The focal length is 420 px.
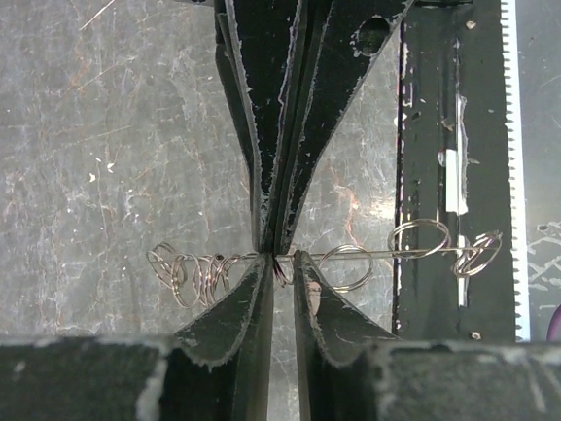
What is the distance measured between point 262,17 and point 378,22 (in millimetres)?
27

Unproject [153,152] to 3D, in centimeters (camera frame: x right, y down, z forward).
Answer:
(-14.9, -6.9, 49.5)

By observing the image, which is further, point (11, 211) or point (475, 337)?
point (11, 211)

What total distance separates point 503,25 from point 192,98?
1.233 feet

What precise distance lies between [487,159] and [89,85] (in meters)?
0.480

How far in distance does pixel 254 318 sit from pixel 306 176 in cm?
4.9

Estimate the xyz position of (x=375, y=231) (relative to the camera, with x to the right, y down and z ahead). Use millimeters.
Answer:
(101, 23, 443)

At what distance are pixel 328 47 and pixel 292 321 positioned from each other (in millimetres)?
365

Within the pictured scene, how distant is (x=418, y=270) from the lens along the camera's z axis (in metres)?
0.427

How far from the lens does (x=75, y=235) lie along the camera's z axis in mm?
481

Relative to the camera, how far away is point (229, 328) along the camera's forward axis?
0.085 meters

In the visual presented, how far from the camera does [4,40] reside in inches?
22.04

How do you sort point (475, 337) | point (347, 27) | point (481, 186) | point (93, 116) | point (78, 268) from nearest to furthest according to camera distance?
point (347, 27), point (475, 337), point (481, 186), point (78, 268), point (93, 116)

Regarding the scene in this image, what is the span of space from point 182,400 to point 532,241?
466 mm

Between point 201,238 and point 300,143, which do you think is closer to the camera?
point 300,143

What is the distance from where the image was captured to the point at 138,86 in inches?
20.43

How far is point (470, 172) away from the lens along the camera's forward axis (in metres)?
0.443

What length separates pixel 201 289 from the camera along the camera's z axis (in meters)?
0.441

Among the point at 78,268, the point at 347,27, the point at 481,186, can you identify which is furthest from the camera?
the point at 78,268

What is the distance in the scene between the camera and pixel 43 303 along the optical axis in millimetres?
466

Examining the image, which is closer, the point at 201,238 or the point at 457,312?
the point at 457,312

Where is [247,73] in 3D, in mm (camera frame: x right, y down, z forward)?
(-8, -34, 104)

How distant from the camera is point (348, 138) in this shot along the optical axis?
1.546ft
